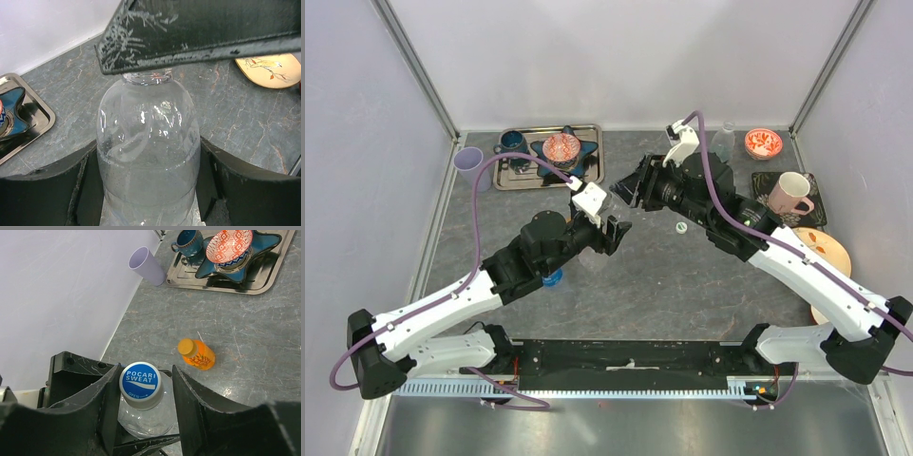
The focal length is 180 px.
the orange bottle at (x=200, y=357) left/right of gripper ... right
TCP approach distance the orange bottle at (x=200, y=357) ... 16.6 cm
